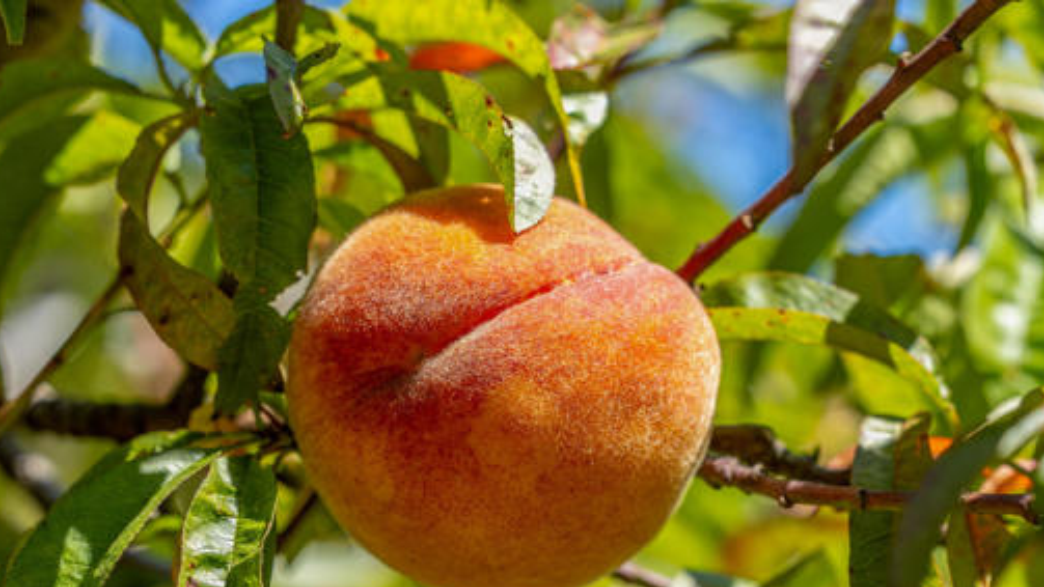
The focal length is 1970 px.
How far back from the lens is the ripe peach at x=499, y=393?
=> 33.8 cm.
